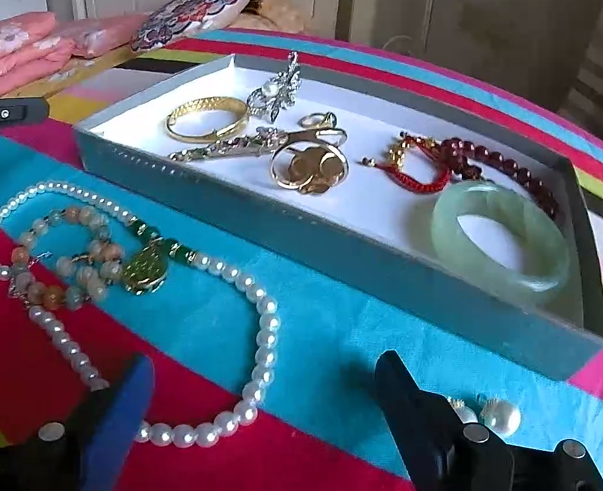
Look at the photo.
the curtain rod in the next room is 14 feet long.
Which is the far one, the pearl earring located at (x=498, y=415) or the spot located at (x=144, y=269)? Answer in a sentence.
The spot located at (x=144, y=269) is further away.
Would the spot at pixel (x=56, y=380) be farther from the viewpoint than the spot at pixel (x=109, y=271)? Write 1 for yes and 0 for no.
0
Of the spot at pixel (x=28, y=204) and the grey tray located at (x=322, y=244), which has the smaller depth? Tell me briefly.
The grey tray located at (x=322, y=244).
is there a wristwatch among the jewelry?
no, there's no wristwatch in view.
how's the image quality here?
a bit soft and grainy, with daylight-like lighting
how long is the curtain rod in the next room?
it's 14 feet long.
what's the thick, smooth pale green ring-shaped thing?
it's a pale green bangle that looks like jade.
